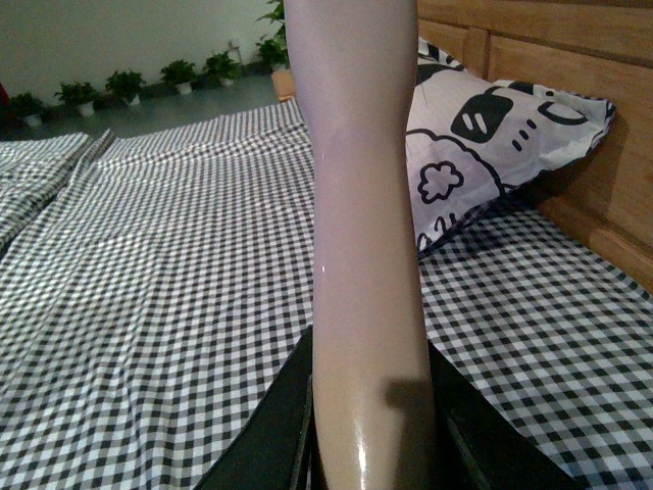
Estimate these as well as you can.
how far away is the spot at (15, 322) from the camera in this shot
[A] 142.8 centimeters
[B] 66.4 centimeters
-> B
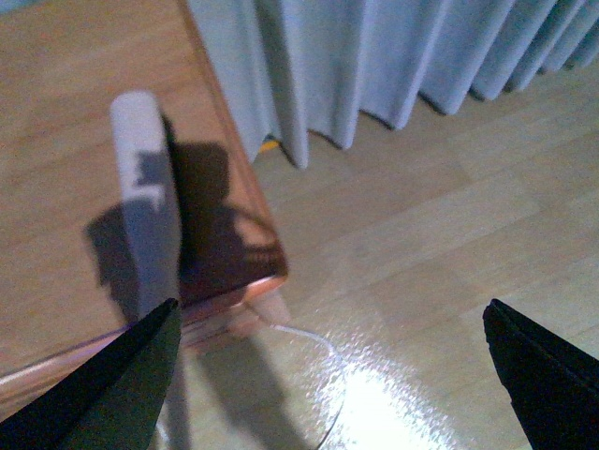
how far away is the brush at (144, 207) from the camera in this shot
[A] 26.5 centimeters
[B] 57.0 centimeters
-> A
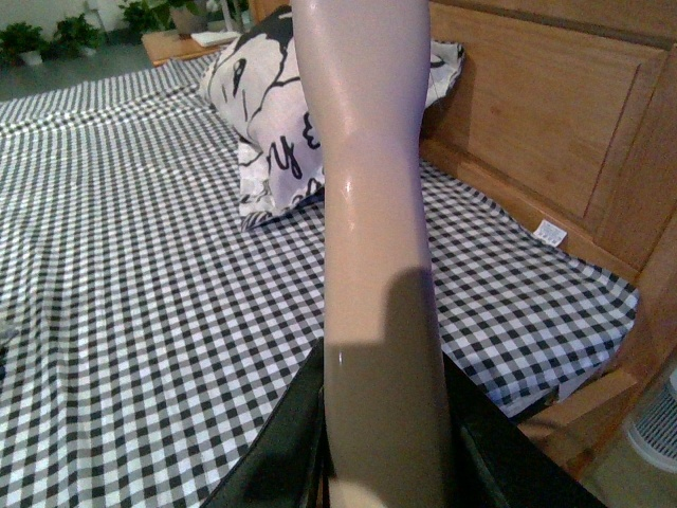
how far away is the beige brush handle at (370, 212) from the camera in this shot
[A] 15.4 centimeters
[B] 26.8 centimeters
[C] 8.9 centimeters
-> C
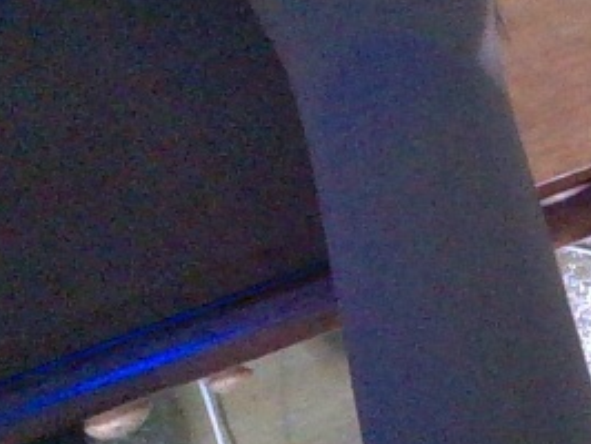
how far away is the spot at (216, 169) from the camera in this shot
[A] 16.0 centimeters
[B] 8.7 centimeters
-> A
